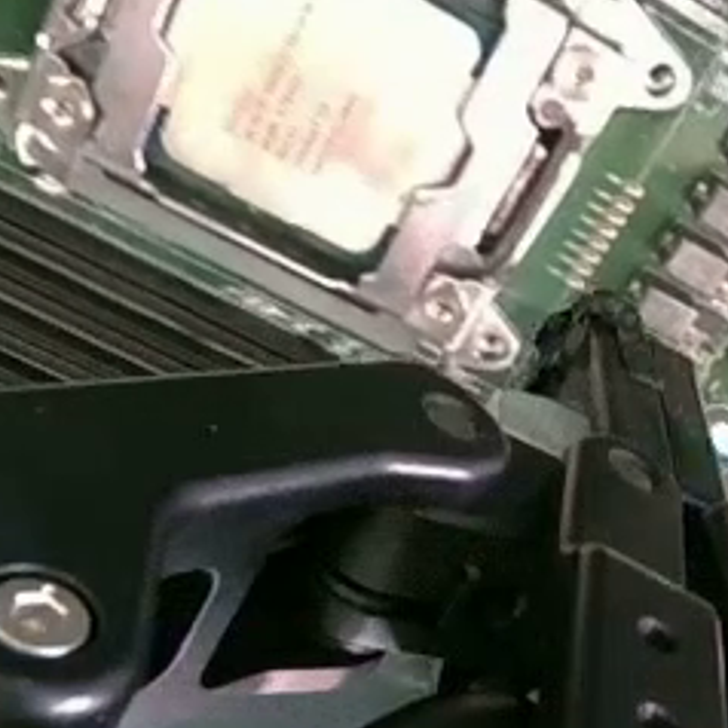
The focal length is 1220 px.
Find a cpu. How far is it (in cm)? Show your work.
Pixel: (325, 74)
Endpoints: (175, 8), (454, 167)
Size in the image = sqrt((454 - 175)^2 + (167 - 8)^2) = 321 px
Physical size ≈ 4.9 cm
Distance = focal length * physical size / size in the image = 1220 * 4.9 / 321 = 18.6 cm
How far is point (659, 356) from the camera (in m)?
0.16
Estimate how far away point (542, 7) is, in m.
0.19
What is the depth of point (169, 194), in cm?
20.4
